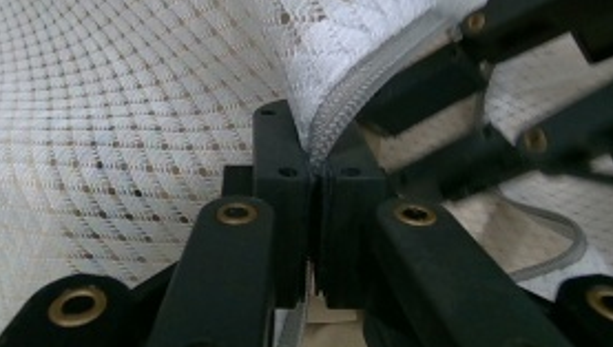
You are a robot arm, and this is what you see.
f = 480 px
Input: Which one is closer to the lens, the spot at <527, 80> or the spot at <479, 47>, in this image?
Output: The spot at <479, 47>.
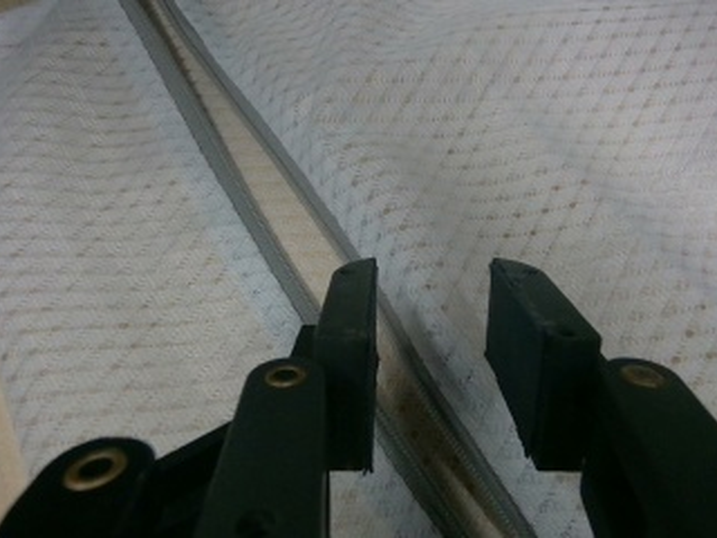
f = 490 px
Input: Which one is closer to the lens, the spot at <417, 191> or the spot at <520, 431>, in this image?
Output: The spot at <520, 431>.
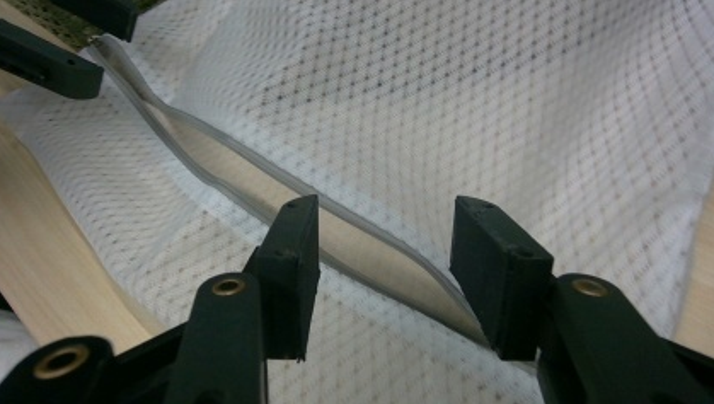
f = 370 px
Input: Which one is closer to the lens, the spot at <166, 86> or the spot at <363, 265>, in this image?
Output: The spot at <363, 265>.
